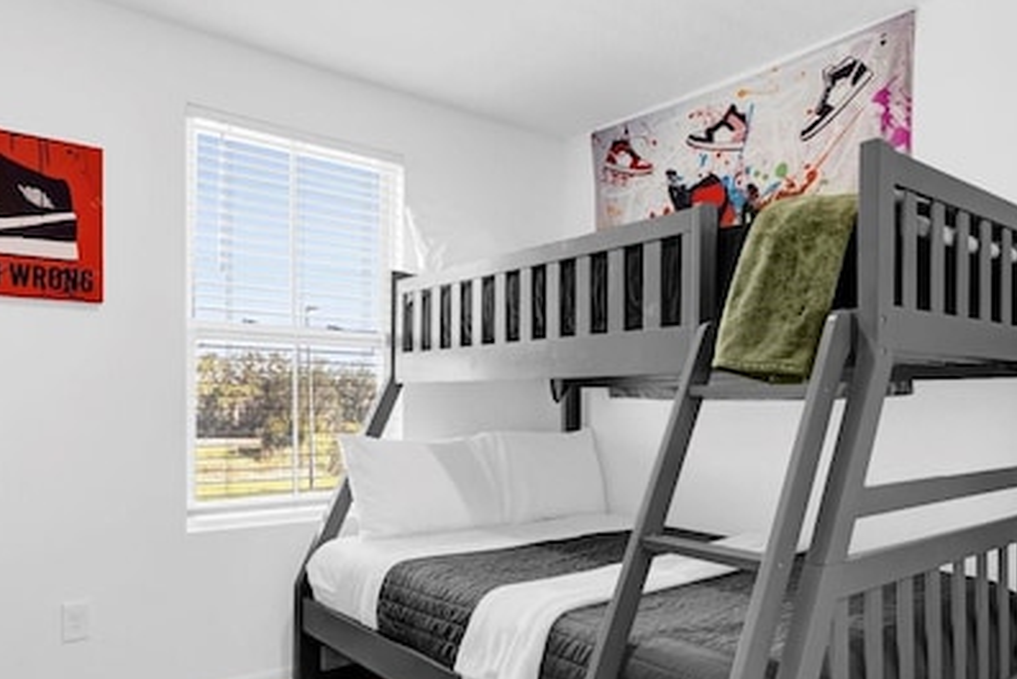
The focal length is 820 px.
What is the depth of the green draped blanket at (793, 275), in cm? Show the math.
Opposite edges: (810, 194), (757, 379)
Actual size ≈ 39.8 cm
Size in pixels = √((810 − 757)² + (379 − 194)²) = 192 px
Distance = focal length × actual size ÷ size in pixels = 820 × 39.8 ÷ 192 = 170.0 cm
